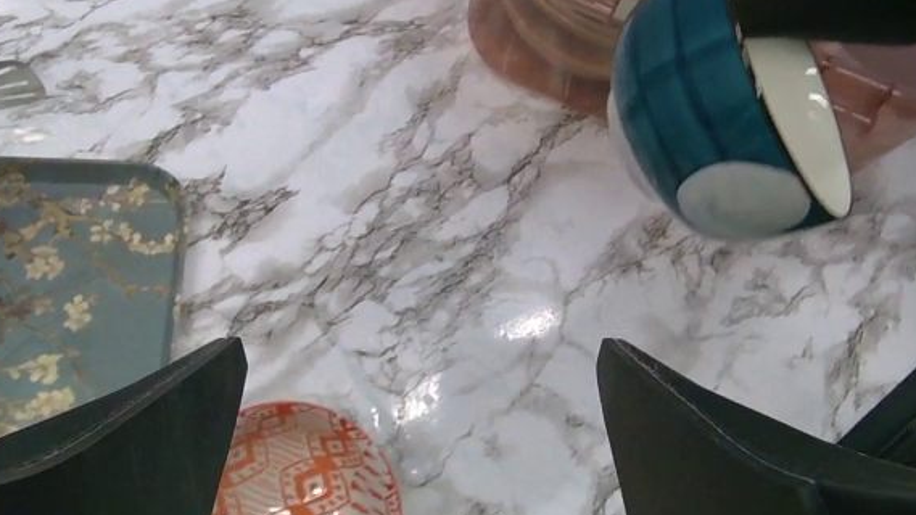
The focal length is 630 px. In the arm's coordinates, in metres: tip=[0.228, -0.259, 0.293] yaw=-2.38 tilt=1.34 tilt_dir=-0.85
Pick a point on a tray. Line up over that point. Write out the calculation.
Tray: pixel (53, 255)
Going straight down, the gripper lands at: (376, 481)
Gap right in the picture ~ -0.221 m
Gap up in the picture ~ 0.152 m
Picture right, in the arm's axes = (cos(yaw), sin(yaw)) = (cos(-2.38), sin(-2.38)) = (-0.724, -0.690)
Picture up, in the arm's axes = (-sin(yaw), cos(yaw)) = (0.690, -0.724)
Move = gap right * picture right + gap up * picture up = -0.221 * (-0.724, -0.690) + 0.152 * (0.690, -0.724) = (0.265, 0.042) m
New position = tip + move = (0.228, -0.259) + (0.265, 0.042) = (0.493, -0.217) m
Length of the move = sqrt(0.265**2 + 0.042**2) = 0.268 m
Lined up already (within 0.02 m)? 0.268 >= 0.02, so no
